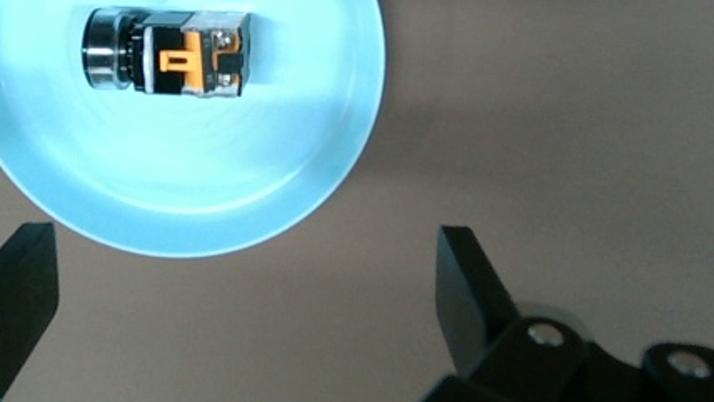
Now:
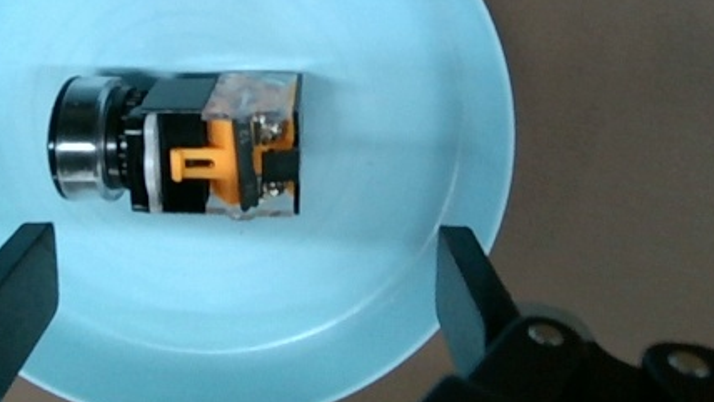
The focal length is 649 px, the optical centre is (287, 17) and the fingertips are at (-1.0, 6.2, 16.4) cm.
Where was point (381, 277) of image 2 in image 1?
[299, 158]
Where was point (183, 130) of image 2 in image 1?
[168, 38]
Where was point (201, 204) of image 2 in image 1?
[178, 88]
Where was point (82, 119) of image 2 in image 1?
[104, 33]
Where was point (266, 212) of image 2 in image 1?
[219, 94]
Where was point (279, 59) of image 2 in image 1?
[235, 3]
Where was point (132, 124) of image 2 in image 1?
[136, 33]
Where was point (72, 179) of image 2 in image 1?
[97, 72]
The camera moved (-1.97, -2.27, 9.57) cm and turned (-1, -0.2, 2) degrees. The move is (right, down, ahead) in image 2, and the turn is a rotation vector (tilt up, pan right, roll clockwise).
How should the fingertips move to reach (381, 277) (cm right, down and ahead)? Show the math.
In image 1: (299, 158)
Lens distortion: small
Corrected for the turn = (299, 158) rotated by (1, 0.2, -2) degrees = (306, 146)
Disparity in y = 146 - 277 = -131 px
Pixels from centre = 146 - 17 = 129 px
Depth = (focal length * move down - pixels from centre * move ahead) / disparity = (649 * (-2.27) - 129 * 9.57) / (-131) = (-1473.23 - 1234.53) / (-131) = -2707.76 / (-131) = 20.7 cm
Right of the camera = (x - centre x) * depth / focal length = (381 - 287) * 20.7 / 649 = 3.0 cm
Down from the camera = (y - centre y) * depth / focal length = (277 - 17) * 20.7 / 649 = 8.3 cm
From the fingertips = (right, down, depth) - fingertips = (3.0, 8.3, 20.7) - (-1.0, 6.2, 16.4) = (4.0, 2.1, 4.3) cm
Is that point where the fingertips would close? no
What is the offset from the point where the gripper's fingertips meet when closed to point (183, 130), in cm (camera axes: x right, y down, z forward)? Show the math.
In image 1: (168, 38)
Lens distortion: small
Corrected for the turn = (168, 38) rotated by (1, 0.2, -2) degrees = (171, 31)
Disparity in y = 31 - 130 = -99 px
Pixels from centre = 31 - 17 = 14 px
Depth = (focal length * move down - pixels from centre * move ahead) / disparity = (649 * (-2.27) - 14 * 9.57) / (-99) = (-1473.23 - 133.98) / (-99) = -1607.21 / (-99) = 16.2 cm
Right of the camera = (x - centre x) * depth / focal length = (183 - 287) * 16.2 / 649 = -2.6 cm
Down from the camera = (y - centre y) * depth / focal length = (130 - 17) * 16.2 / 649 = 2.8 cm
From the fingertips = (right, down, depth) - fingertips = (-2.6, 2.8, 16.2) - (-1.0, 6.2, 16.4) = (-1.6, -3.4, -0.2) cm
Is that point where the fingertips would close? no
